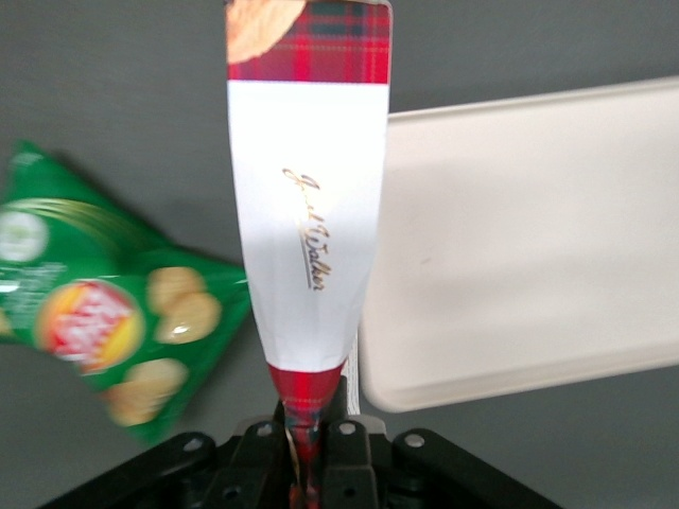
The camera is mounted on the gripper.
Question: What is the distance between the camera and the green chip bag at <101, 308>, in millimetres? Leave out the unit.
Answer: 268

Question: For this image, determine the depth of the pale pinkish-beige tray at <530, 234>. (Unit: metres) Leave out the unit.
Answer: 0.354

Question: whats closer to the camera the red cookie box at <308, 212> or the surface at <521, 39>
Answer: red cookie box at <308, 212>

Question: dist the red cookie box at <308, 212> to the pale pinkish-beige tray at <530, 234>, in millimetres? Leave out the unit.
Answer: 302

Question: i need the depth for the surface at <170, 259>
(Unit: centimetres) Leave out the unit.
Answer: 29.3

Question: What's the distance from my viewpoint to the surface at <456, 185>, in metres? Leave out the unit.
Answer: 0.340

